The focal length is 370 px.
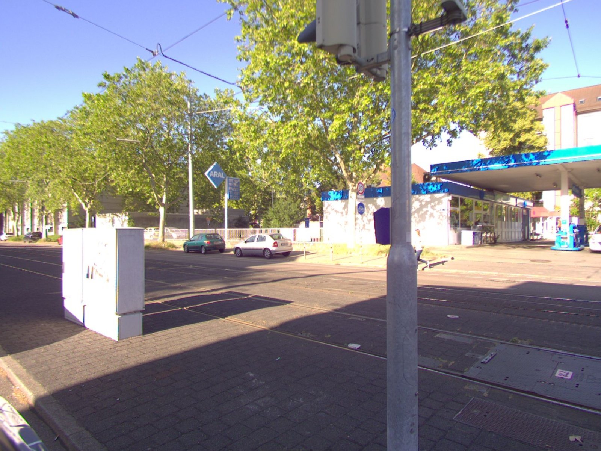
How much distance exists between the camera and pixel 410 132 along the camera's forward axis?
1868 mm

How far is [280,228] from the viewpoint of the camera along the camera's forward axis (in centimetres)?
3244

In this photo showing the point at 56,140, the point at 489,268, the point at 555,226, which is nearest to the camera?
the point at 489,268

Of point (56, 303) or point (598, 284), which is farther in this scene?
point (598, 284)

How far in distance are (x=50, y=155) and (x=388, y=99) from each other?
145 ft

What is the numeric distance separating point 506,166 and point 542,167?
2075mm

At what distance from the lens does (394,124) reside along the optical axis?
6.01ft

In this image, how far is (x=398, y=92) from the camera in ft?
6.06

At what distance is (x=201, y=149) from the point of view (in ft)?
116

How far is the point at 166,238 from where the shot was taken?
37.0m

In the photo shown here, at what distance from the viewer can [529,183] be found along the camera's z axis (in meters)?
27.5

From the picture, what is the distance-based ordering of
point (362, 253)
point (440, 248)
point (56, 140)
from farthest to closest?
point (56, 140) → point (440, 248) → point (362, 253)

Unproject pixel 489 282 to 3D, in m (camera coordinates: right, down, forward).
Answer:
(5.13, 1.50, 10.16)

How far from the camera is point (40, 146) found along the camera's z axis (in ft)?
129

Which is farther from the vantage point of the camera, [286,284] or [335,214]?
[335,214]

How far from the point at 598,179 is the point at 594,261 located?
1381 cm

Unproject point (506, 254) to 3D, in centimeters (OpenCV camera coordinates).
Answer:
(1006, 139, 1833)

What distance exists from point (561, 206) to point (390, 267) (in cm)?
4498

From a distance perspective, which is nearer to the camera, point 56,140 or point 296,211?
point 296,211

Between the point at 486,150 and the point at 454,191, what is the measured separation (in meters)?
35.3

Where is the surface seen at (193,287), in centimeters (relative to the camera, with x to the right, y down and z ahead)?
(-262, 148, 919)

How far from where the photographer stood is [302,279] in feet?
34.2

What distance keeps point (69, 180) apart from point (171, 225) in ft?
41.4
